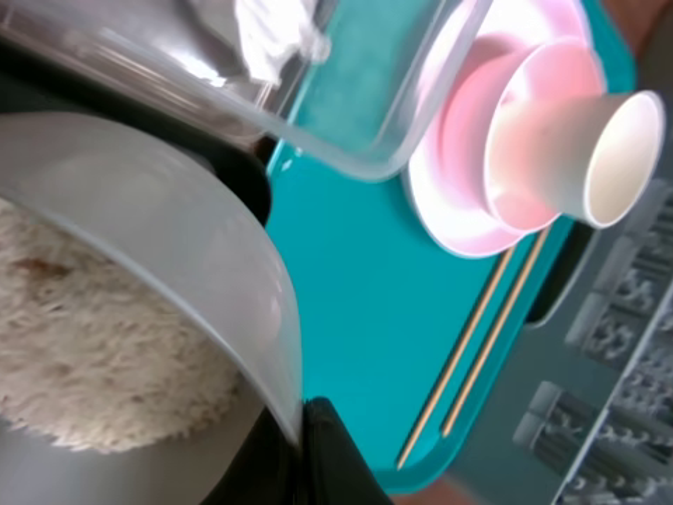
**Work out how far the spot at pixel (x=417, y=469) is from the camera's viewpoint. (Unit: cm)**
The estimated depth of the spot at pixel (x=417, y=469) from the camera is 41.8 centimetres.

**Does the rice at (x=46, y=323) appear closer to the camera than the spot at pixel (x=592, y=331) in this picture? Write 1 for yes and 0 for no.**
1

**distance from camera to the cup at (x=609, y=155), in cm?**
The cup at (x=609, y=155) has a depth from the camera of 26.8 centimetres.

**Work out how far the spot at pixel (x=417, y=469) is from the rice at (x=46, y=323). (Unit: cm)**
The Euclidean distance from the spot at pixel (x=417, y=469) to the rice at (x=46, y=323) measures 38.0 centimetres.

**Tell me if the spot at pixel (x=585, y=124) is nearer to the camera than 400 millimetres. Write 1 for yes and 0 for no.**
1

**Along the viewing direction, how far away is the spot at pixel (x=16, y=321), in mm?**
From the viewpoint of this photo, the spot at pixel (x=16, y=321) is 115 millimetres away.

